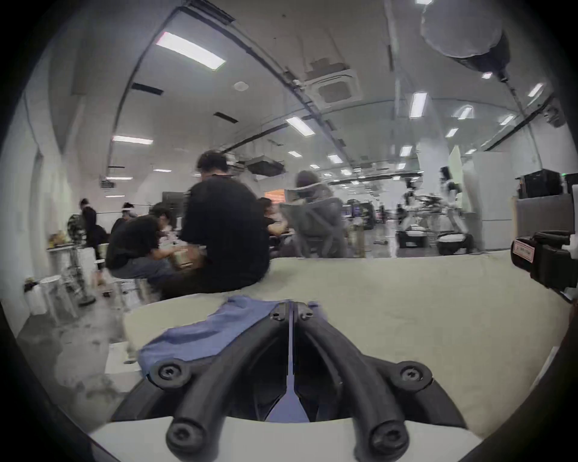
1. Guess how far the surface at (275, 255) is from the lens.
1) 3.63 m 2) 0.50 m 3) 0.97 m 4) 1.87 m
4
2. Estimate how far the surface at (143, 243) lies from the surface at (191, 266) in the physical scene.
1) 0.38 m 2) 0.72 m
2
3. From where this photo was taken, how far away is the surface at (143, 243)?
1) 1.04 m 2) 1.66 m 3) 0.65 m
1
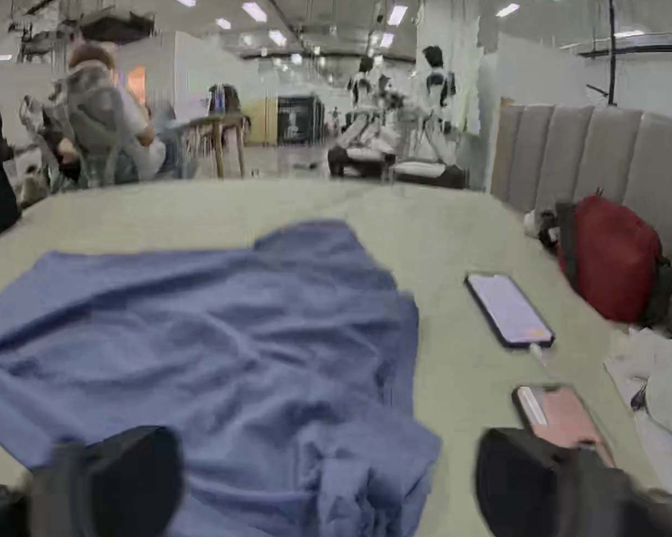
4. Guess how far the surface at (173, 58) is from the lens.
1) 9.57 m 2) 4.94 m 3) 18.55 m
2
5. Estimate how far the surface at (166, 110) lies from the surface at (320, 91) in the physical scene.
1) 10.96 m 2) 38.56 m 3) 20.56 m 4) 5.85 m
4
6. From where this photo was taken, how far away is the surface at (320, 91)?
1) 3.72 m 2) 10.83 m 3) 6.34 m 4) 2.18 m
3
